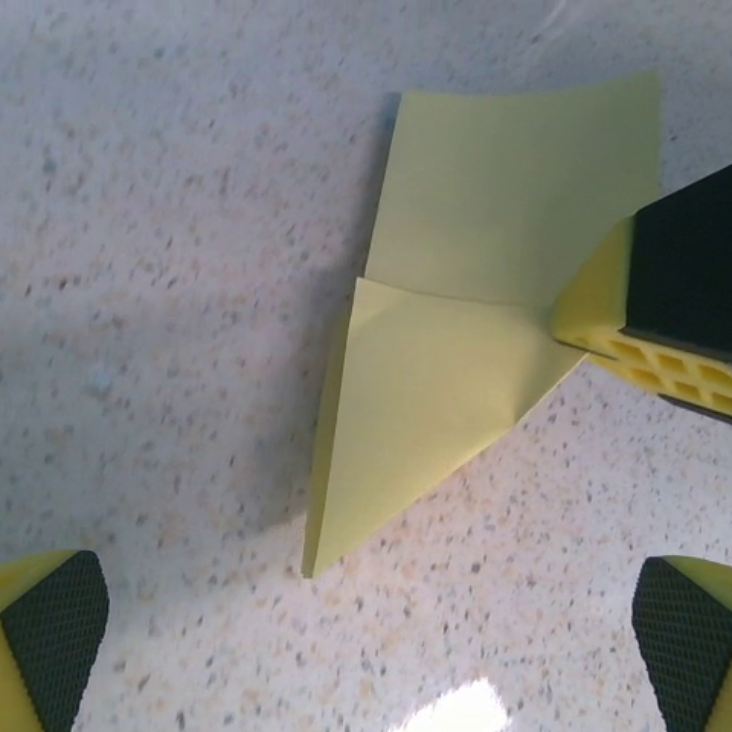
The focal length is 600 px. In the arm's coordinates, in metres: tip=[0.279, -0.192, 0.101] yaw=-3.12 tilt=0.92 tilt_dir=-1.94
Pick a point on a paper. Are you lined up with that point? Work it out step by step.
Paper: at (505, 189)
Going straight down, the gripper lands at: (228, 580)
Gap right in the image ≈ 0.109 m
Gap up in the image ≈ 0.166 m
Image right, in the arm's axes = (cos(yaw), sin(yaw)) = (cos(-3.12), sin(-3.12)) = (-1.000, -0.022)
Image up, in the arm's axes = (-sin(yaw), cos(yaw)) = (0.022, -1.000)
Move = gap right · image right + gap up · image up = 0.109 · (-1.000, -0.022) + 0.166 · (0.022, -1.000) = (-0.105, -0.168) m
Goal = tip + move = (0.279, -0.192) + (-0.105, -0.168) = (0.174, -0.360) m
Length of the move = √((-0.105)² + (-0.168)²) = 0.198 m
Lined up (within 0.02 m)? 0.198 ≥ 0.02, so no
